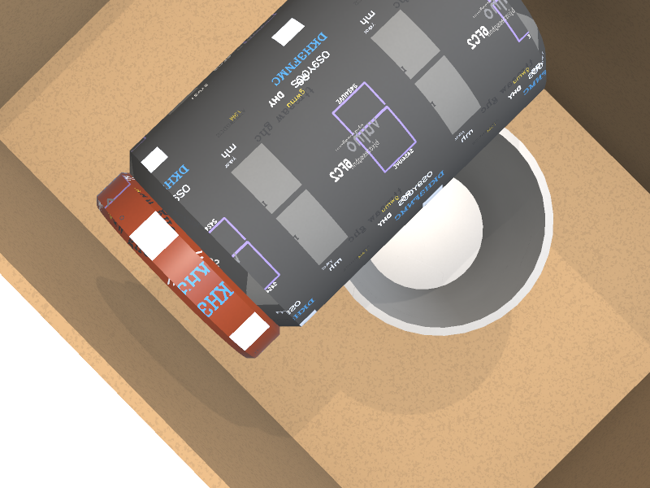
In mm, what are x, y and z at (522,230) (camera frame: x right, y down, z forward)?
(78, -5, 428)

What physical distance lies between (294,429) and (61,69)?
7.65 inches

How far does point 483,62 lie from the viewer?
1.086 ft

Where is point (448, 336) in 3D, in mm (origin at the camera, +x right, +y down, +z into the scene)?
(55, 42, 486)

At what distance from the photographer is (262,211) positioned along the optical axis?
321 mm

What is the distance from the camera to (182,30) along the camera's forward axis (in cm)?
49.1

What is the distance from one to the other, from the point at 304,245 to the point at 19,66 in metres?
0.206

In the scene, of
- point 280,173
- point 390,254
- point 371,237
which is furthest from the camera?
point 390,254

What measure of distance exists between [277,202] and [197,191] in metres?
0.024

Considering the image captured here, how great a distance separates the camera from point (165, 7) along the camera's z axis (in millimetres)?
491

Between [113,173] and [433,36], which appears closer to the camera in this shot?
[433,36]

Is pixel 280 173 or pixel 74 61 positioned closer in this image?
pixel 280 173

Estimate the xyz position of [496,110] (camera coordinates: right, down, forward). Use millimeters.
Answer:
(54, -43, 343)

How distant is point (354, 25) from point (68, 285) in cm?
12.9

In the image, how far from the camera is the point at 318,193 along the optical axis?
324 mm

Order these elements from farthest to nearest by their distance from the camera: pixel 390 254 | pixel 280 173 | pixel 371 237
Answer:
pixel 390 254 > pixel 371 237 > pixel 280 173

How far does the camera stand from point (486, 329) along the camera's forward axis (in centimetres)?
48.6

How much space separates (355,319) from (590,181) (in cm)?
12.3

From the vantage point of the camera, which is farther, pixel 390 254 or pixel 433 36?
pixel 390 254

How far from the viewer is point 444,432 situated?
485mm

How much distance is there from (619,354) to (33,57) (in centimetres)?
29.2

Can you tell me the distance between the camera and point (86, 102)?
1.610 feet

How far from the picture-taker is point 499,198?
45.1cm
